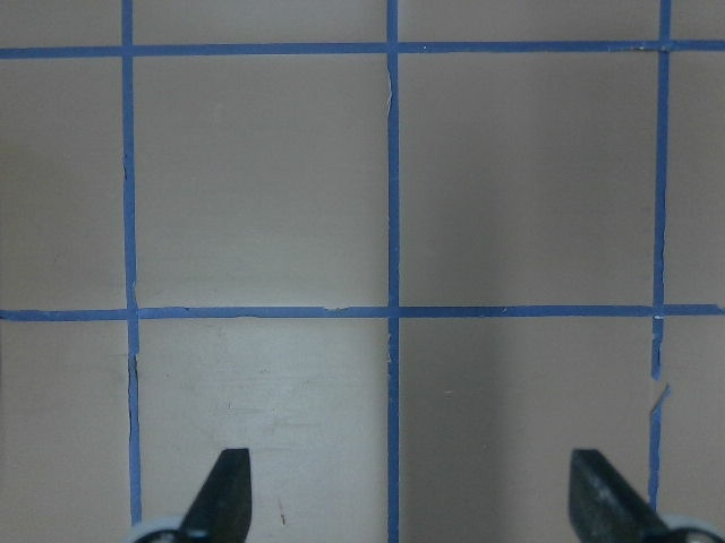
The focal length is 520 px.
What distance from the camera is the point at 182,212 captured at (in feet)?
1.533

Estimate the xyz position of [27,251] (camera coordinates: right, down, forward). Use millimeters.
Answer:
(-305, -17, 468)

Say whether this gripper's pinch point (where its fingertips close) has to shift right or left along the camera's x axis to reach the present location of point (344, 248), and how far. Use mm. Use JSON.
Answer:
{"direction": "left", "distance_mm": 32}

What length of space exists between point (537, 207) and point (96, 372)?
1.388 feet

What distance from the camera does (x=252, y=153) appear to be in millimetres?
465

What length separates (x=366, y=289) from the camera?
1.543 feet

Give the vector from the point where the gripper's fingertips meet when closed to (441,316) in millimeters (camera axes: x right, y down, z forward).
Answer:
(54, -17, 310)

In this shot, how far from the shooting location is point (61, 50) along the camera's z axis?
461 mm

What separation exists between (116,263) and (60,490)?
216 millimetres

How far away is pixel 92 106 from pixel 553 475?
0.531m

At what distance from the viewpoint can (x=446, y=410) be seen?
1.558 feet

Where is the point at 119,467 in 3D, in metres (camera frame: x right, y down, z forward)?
(-0.226, 0.180, 0.477)

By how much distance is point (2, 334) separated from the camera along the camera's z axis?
471 millimetres

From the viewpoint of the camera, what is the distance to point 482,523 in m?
0.480

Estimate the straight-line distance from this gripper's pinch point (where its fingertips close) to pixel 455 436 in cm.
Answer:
33.6

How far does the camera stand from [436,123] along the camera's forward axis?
0.463 m

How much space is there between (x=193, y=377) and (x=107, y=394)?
80 mm

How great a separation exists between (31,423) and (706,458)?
0.618m

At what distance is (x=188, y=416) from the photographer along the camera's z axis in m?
0.475

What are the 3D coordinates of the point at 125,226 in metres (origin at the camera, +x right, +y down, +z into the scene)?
(-0.216, -0.039, 0.468)

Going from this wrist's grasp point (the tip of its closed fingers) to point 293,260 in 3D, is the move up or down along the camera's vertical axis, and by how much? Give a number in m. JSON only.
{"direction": "up", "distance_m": 0.067}

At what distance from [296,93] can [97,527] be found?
0.435 metres
